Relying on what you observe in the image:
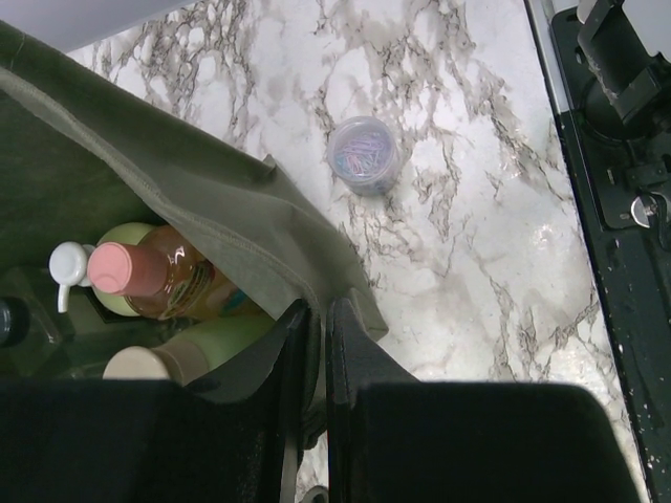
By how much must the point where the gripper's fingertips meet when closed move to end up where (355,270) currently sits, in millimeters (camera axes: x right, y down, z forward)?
(23, -5, 241)

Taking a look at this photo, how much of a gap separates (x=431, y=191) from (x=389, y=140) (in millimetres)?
69

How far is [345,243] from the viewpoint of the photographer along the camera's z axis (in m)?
0.40

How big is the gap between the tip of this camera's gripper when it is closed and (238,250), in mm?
40

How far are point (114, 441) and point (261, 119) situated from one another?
17.44 inches

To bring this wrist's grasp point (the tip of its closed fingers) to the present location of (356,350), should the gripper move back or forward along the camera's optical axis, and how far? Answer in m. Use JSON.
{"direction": "back", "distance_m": 0.055}

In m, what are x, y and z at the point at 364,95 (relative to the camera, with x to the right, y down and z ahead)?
(0.025, -0.161, 0.411)

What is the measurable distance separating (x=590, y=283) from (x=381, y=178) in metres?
0.20

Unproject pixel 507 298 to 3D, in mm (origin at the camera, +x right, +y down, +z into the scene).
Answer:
(148, 36, 361)

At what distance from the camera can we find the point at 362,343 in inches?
3.90

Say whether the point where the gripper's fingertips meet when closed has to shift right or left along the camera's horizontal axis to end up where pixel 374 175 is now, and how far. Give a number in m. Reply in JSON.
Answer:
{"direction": "right", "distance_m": 0.038}

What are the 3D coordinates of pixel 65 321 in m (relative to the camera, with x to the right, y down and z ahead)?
(-0.200, 0.047, 0.297)

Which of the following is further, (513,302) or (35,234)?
(513,302)

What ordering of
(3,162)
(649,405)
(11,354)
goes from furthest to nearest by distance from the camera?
(649,405) → (11,354) → (3,162)

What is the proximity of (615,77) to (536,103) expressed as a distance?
0.415 ft

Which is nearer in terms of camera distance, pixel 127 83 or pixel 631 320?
pixel 631 320

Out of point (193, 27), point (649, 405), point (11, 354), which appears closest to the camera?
point (11, 354)

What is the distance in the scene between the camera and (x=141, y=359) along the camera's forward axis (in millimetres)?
239

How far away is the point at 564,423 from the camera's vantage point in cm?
3.1

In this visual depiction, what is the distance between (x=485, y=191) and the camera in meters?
0.37

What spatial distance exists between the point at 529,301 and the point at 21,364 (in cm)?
39.8

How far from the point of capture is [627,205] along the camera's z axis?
0.34 meters

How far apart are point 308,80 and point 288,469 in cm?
41.4

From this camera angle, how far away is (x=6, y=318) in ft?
0.90

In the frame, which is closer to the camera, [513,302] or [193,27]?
[513,302]

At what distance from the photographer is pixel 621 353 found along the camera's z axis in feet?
1.10

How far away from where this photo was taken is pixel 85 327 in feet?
1.01
